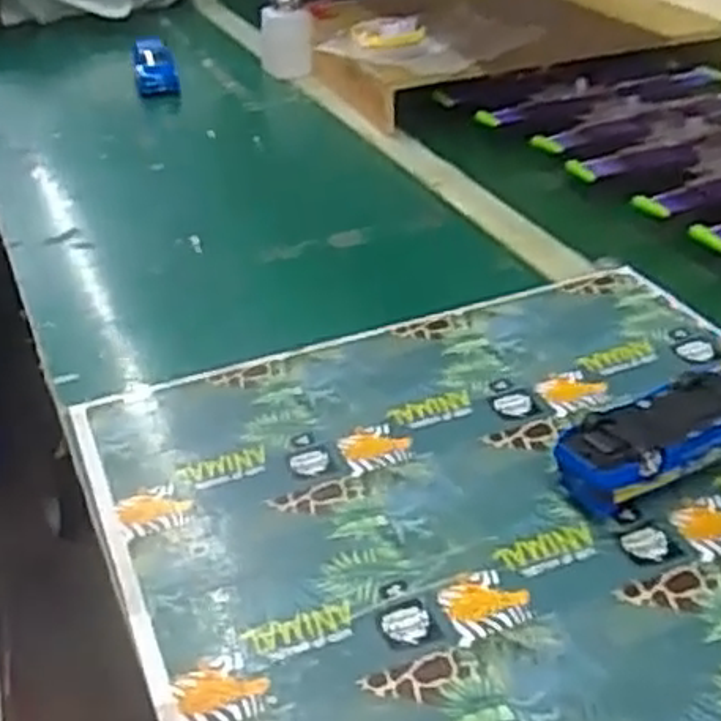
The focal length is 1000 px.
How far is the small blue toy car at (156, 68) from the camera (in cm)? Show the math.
Edges: (155, 38), (155, 99)
Actual size: about 7.8 cm
Size in pixels = 99 - 38 = 61 px
Depth = focal length * actual size / size in pixels = 1000 * 7.8 / 61 = 127.9 cm
